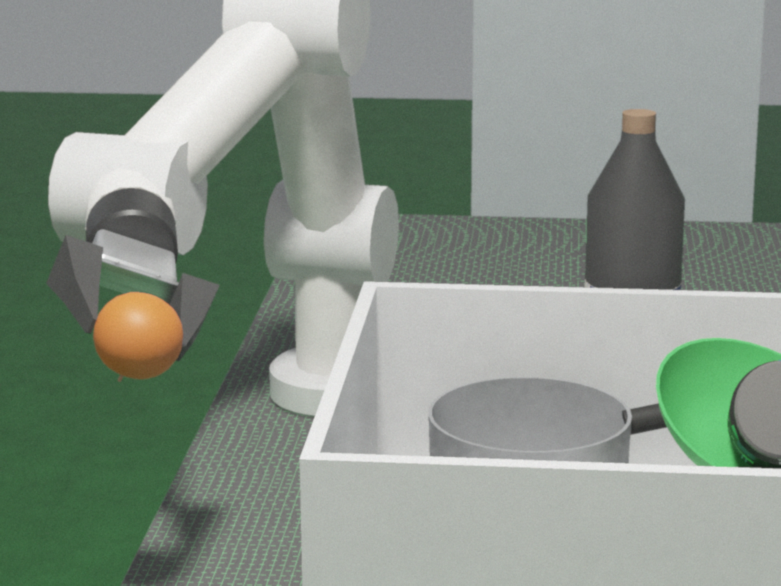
Of the two, pixel (x=442, y=312) and pixel (x=461, y=492), the farther is pixel (x=442, y=312).
Along the camera's viewing axis, pixel (x=692, y=375) is 1.59 metres out.
In this image, the depth of pixel (x=585, y=463) is roughly 1.33 metres.
